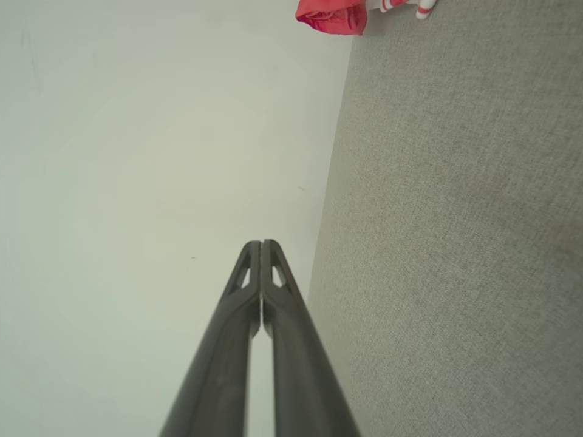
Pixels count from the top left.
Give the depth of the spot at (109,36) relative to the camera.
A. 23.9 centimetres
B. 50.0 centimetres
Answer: B
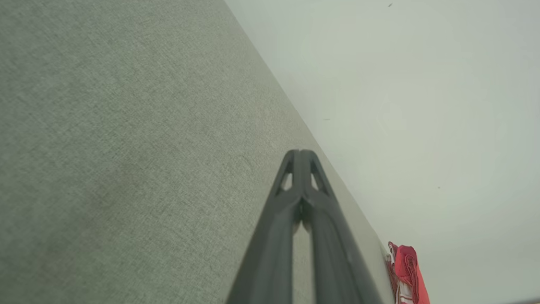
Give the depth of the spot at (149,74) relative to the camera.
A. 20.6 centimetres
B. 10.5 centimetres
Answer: A
